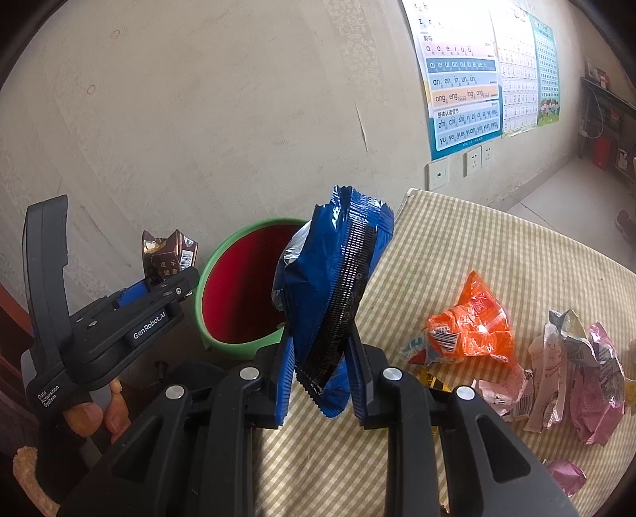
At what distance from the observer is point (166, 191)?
38.6cm

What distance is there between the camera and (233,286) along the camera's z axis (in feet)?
1.459

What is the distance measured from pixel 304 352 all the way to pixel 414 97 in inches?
23.37

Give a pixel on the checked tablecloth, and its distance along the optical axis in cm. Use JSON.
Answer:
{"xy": [496, 255], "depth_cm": 27.3}

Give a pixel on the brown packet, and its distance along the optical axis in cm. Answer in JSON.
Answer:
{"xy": [166, 259], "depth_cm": 17.8}

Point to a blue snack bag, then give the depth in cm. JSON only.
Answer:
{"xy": [329, 286], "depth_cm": 9.5}

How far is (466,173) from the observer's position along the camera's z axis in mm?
648

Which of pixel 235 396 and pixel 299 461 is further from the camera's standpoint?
pixel 299 461

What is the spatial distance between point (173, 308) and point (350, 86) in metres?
0.485

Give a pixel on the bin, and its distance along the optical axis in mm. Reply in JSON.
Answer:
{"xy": [239, 286], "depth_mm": 456}

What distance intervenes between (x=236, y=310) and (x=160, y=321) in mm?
338

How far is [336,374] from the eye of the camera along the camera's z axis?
107 millimetres

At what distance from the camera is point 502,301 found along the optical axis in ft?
0.763

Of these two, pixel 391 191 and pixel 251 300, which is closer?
pixel 251 300

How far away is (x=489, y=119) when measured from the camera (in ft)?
1.753

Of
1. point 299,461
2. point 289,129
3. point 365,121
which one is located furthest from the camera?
point 365,121

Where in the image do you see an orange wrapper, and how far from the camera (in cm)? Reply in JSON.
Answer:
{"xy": [469, 322], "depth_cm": 19.8}

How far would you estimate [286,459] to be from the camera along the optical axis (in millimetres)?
195

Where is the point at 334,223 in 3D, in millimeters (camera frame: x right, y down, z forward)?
(6, -18, 94)

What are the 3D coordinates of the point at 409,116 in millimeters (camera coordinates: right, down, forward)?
(213, -356, 464)

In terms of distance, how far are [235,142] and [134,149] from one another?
195 mm

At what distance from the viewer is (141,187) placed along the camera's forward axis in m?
0.357
